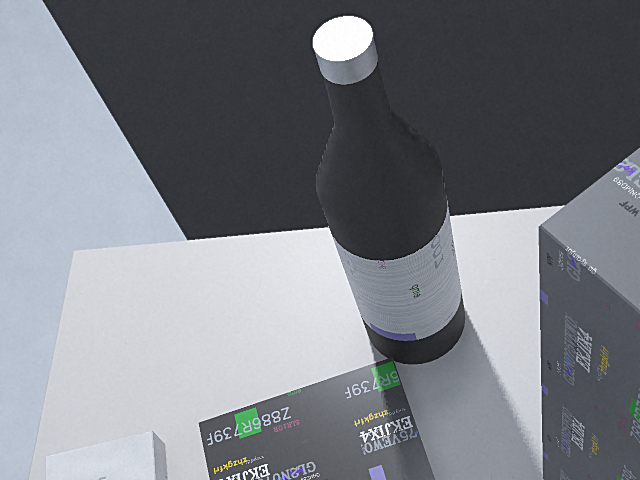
Tell me whether the spot at (394, 471) is closer to the camera than the bottle located at (386, 205). Answer yes or no.
No.
camera to the spot at (551, 264) distance pls
Answer in centimetres.
37.9
From the camera's point of view, which is nearer: the spot at (267, 329) or the spot at (590, 227)?
spot at (590, 227)
The spot at (357, 443) or the spot at (501, 158): which one is farther away from the camera?
spot at (501, 158)
What distance separates the spot at (328, 462) from the camera? Answer in centimetres.
65.0
Based on this photo, what's the distance between the bottle located at (386, 205) and the spot at (501, 158)? Answer in centimetres.
49.8
